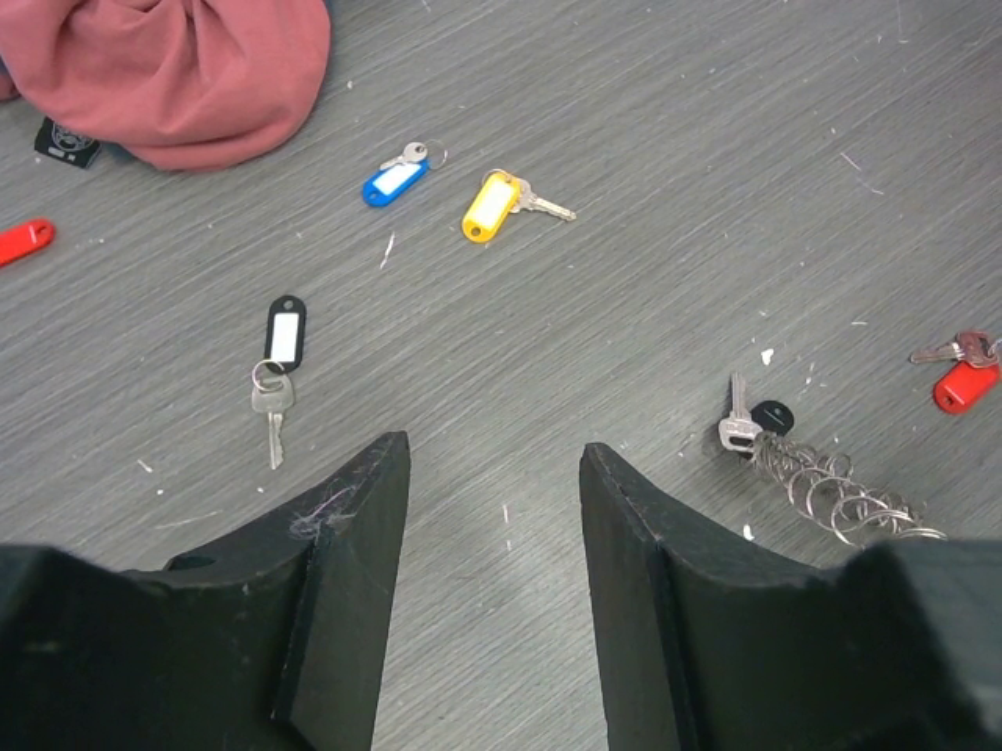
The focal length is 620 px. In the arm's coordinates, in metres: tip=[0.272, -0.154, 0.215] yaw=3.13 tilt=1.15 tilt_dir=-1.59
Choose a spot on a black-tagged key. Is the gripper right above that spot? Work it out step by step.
Black-tagged key: at (284, 332)
Going straight down, the gripper lands at: (488, 502)
Gap right in the picture: about -0.121 m
Gap up in the picture: about 0.097 m
Picture right, in the arm's axes = (cos(yaw), sin(yaw)) = (cos(3.13), sin(3.13)) = (-1.000, 0.012)
Picture up, in the arm's axes = (-sin(yaw), cos(yaw)) = (-0.012, -1.000)
Move = gap right * picture right + gap up * picture up = -0.121 * (-1.000, 0.012) + 0.097 * (-0.012, -1.000) = (0.120, -0.098) m
Goal = tip + move = (0.272, -0.154) + (0.120, -0.098) = (0.392, -0.252) m
Length of the move = sqrt(0.120^2 + (-0.098)^2) = 0.155 m
Lined up (within 0.02 m)? 0.155 >= 0.02, so no
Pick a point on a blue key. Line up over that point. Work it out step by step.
Blue key: at (395, 177)
Going straight down, the gripper lands at: (488, 502)
Gap right in the picture: about -0.060 m
Gap up in the picture: about 0.199 m
Picture right, in the arm's axes = (cos(yaw), sin(yaw)) = (cos(3.13), sin(3.13)) = (-1.000, 0.012)
Picture up, in the arm's axes = (-sin(yaw), cos(yaw)) = (-0.012, -1.000)
Move = gap right * picture right + gap up * picture up = -0.060 * (-1.000, 0.012) + 0.199 * (-0.012, -1.000) = (0.058, -0.200) m
Goal = tip + move = (0.272, -0.154) + (0.058, -0.200) = (0.330, -0.354) m
Length of the move = sqrt(0.058^2 + (-0.200)^2) = 0.208 m
Lined up already (within 0.02 m)? 0.208 >= 0.02, so no
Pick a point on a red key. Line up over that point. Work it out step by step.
Red key: at (24, 238)
Going straight down, the gripper lands at: (488, 502)
Gap right in the picture: about -0.282 m
Gap up in the picture: about 0.154 m
Picture right, in the arm's axes = (cos(yaw), sin(yaw)) = (cos(3.13), sin(3.13)) = (-1.000, 0.012)
Picture up, in the arm's axes = (-sin(yaw), cos(yaw)) = (-0.012, -1.000)
Move = gap right * picture right + gap up * picture up = -0.282 * (-1.000, 0.012) + 0.154 * (-0.012, -1.000) = (0.280, -0.157) m
Goal = tip + move = (0.272, -0.154) + (0.280, -0.157) = (0.552, -0.311) m
Length of the move = sqrt(0.280^2 + (-0.157)^2) = 0.321 m
Lined up already (within 0.02 m)? 0.321 >= 0.02, so no
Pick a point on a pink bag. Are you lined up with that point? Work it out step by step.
Pink bag: at (174, 71)
Going straight down, the gripper lands at: (488, 502)
Gap right in the picture: about -0.183 m
Gap up in the picture: about 0.238 m
Picture right, in the arm's axes = (cos(yaw), sin(yaw)) = (cos(3.13), sin(3.13)) = (-1.000, 0.012)
Picture up, in the arm's axes = (-sin(yaw), cos(yaw)) = (-0.012, -1.000)
Move = gap right * picture right + gap up * picture up = -0.183 * (-1.000, 0.012) + 0.238 * (-0.012, -1.000) = (0.180, -0.240) m
Goal = tip + move = (0.272, -0.154) + (0.180, -0.240) = (0.452, -0.394) m
Length of the move = sqrt(0.180^2 + (-0.240)^2) = 0.300 m
Lined up (within 0.02 m)? 0.300 >= 0.02, so no
